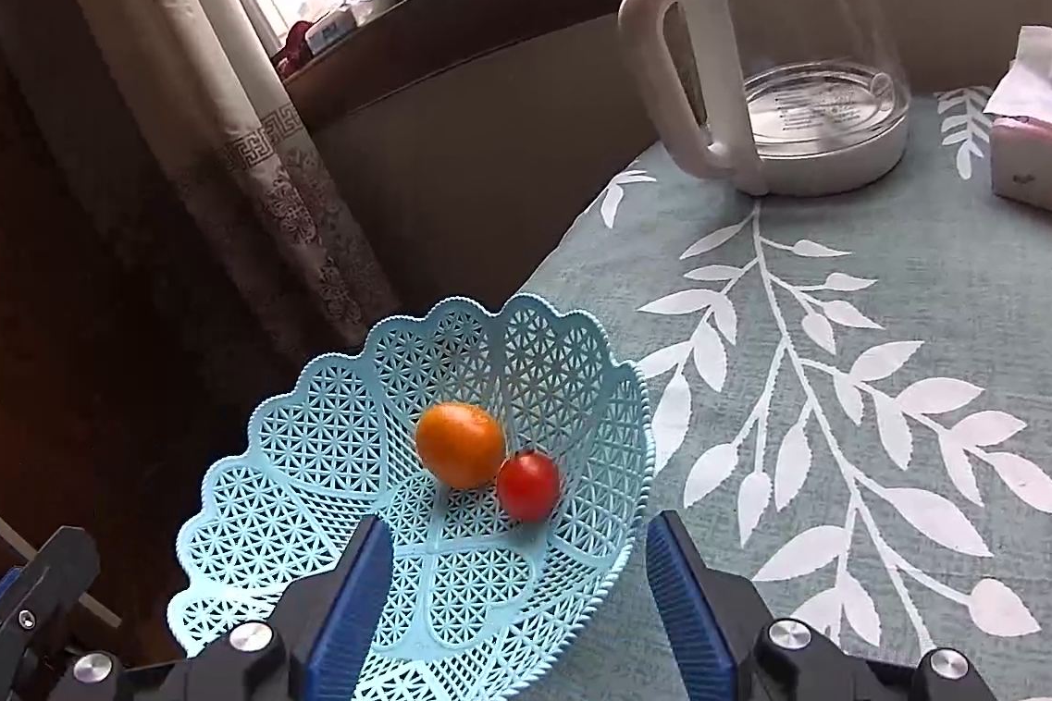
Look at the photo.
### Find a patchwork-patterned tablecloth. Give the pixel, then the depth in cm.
Not in view

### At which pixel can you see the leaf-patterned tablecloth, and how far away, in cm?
(846, 417), 19.9 cm

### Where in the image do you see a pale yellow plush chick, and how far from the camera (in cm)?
No pale yellow plush chick in view

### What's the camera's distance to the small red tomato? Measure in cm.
About 21.7 cm

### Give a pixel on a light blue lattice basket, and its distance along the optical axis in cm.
(301, 473), 27.7 cm

